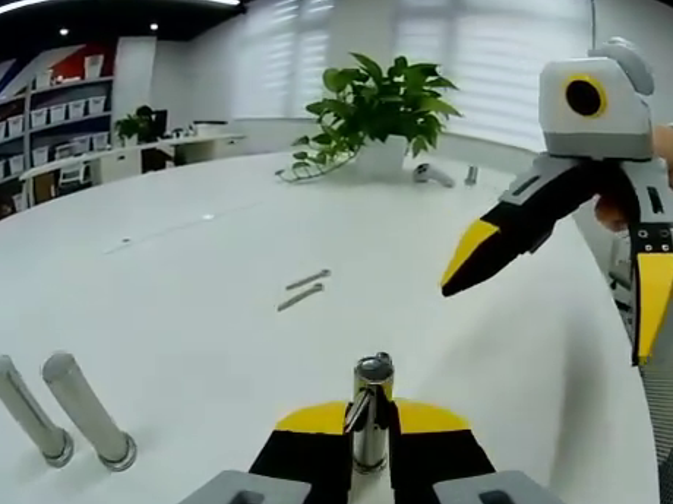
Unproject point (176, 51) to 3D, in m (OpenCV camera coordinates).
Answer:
(-2.830, -3.436, 3.980)

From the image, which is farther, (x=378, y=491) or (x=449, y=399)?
(x=449, y=399)

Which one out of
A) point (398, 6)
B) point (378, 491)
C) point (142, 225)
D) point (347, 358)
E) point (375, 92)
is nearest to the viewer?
point (378, 491)

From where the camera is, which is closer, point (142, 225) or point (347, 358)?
point (347, 358)

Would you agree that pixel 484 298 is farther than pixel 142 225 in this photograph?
No

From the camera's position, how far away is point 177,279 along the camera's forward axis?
0.278 m

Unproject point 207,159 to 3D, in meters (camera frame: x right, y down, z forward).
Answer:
(-1.354, -0.957, 2.926)

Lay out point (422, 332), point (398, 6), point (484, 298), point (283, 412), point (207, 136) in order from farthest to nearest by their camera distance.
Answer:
point (207, 136) → point (398, 6) → point (484, 298) → point (422, 332) → point (283, 412)

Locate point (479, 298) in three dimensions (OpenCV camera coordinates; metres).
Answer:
(0.139, 0.045, 0.279)

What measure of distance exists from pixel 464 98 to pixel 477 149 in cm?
42.4

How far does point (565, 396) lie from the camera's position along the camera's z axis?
156 mm

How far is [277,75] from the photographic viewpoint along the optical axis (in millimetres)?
3057

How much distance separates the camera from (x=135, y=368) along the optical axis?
0.167 m

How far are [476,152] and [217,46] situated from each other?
392.9cm

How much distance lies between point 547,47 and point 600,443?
2546 mm

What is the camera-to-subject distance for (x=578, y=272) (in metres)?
0.359

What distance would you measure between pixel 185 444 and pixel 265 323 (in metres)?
0.116

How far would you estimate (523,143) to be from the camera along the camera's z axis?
1.868 meters

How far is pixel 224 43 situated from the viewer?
3479 millimetres

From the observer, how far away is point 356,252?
36.5 centimetres

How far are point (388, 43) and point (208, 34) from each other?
327.0 centimetres

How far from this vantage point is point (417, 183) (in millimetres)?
834

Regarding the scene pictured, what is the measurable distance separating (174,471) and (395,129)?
30.99 inches
